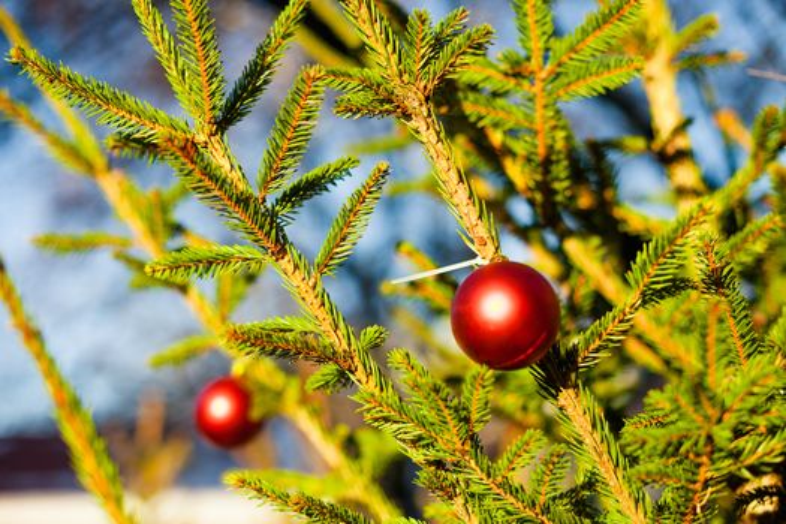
Wider than 5 inches? I mean the red christmas ornament located at [505, 315]. Yes or no?
No.
Wider than 1.2 inches? I mean the spruce branch located at [98, 98]. Yes or no?
No.
How long is the spruce branch located at [98, 98], measured along its longest visible side?
I make the spruce branch located at [98, 98] about 4.2 inches.
How wide does the ornament hanging string measure?
Somewhere near 0.1 inches.
